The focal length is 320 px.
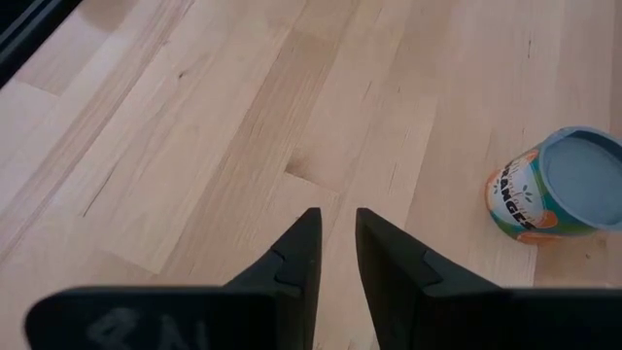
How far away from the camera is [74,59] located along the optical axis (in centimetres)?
25.7

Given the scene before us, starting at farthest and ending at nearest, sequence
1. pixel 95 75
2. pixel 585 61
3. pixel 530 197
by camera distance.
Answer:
1. pixel 585 61
2. pixel 95 75
3. pixel 530 197

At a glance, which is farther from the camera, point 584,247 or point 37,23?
point 37,23

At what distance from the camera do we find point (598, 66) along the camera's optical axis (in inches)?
11.18

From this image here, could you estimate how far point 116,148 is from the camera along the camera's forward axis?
232 mm

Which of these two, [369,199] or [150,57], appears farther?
[150,57]

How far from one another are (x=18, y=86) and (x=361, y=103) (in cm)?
27.1

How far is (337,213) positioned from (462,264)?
0.092 metres

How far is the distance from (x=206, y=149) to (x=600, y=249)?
0.295 meters

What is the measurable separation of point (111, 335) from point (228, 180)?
197mm

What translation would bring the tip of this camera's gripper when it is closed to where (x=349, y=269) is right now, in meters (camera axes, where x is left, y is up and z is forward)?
(-0.015, -0.044, 0.102)

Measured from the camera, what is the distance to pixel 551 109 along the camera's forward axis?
0.265 m

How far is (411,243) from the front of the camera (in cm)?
7.8

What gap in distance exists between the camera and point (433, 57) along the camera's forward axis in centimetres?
27.8

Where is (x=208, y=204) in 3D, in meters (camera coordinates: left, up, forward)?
(0.072, -0.020, 0.221)

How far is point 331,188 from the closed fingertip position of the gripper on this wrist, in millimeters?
122

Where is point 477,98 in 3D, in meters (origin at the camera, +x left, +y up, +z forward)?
(-0.141, 0.065, 0.265)

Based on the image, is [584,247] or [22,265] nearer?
[22,265]

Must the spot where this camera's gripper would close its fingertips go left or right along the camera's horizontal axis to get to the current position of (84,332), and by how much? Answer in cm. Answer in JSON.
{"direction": "left", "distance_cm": 3.6}

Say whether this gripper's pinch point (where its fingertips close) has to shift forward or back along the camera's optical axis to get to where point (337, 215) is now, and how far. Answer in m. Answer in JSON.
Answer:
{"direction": "forward", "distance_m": 0.114}

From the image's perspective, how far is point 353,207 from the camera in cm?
22.6

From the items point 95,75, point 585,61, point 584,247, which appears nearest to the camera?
point 584,247

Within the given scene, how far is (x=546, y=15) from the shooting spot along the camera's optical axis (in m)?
0.303

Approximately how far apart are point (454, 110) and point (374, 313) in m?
0.220

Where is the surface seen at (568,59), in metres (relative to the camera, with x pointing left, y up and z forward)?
(-0.235, 0.106, 0.285)

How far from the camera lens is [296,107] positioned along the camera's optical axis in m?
0.252

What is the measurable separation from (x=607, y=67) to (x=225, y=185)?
35.2cm
